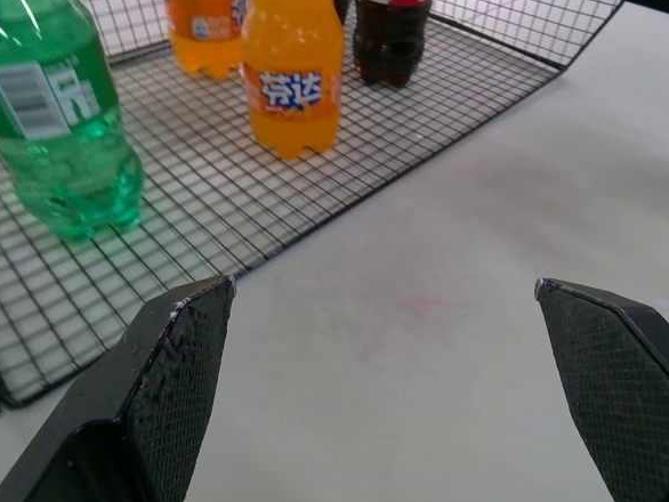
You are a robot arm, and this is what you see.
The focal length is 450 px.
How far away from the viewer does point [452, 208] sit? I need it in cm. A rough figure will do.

Roughly 29 cm from the viewpoint.

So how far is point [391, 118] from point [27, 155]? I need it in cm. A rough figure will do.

I get 25 cm.

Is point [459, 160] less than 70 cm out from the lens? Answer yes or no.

Yes.

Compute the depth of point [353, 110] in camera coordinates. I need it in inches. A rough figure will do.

I'd say 15 in.

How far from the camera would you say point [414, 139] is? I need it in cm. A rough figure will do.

It's about 35 cm away.

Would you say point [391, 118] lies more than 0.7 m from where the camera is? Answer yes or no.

No.

